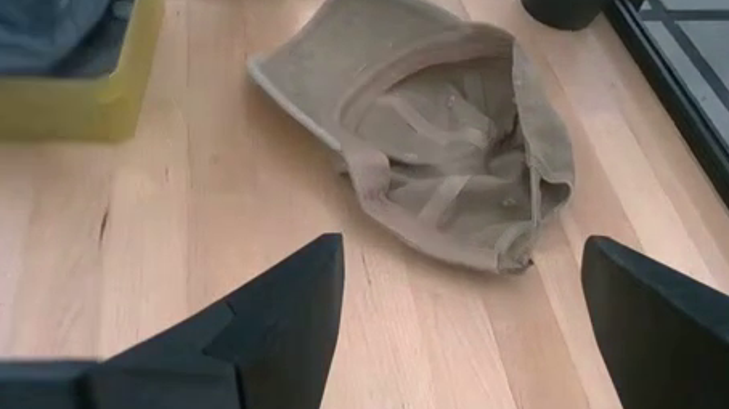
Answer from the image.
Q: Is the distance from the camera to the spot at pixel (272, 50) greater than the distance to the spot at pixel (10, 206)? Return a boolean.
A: True
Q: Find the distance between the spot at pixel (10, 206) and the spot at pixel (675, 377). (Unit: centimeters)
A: They're about 40.1 centimeters apart.
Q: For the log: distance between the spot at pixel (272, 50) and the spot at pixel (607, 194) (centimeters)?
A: It comes to 31.5 centimeters.
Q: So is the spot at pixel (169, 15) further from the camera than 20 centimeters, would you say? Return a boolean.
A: True
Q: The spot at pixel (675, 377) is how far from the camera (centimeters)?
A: Around 7.2 centimeters.
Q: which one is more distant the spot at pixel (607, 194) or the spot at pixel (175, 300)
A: That's the spot at pixel (607, 194).
